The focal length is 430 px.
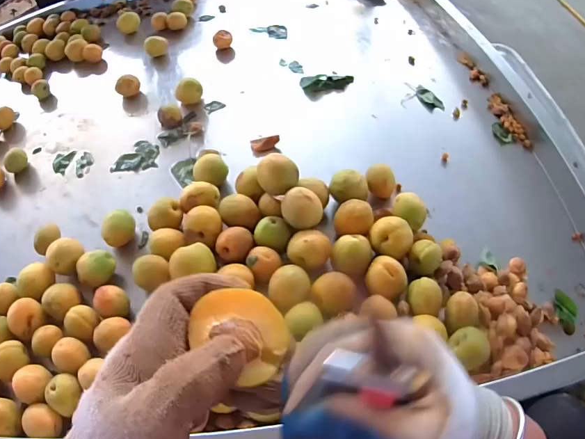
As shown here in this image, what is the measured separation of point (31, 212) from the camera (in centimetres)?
52.9

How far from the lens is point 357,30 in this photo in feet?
2.423

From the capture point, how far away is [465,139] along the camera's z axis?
0.576 m

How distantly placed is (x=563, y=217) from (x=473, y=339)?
0.265 meters

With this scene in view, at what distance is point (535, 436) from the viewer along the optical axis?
0.679 feet

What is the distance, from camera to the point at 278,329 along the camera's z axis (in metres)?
0.221

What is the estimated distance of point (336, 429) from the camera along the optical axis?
0.153m

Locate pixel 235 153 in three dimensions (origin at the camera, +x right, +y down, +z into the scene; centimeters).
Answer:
(-7.4, -8.9, 56.5)

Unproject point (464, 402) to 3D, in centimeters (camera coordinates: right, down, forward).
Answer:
(8.7, 8.4, 18.1)

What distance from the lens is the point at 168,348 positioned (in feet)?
0.674

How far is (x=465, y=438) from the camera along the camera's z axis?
176mm

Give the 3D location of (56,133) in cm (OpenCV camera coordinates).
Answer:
(-38.6, -15.5, 62.4)

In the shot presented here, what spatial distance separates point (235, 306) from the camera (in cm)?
22.7
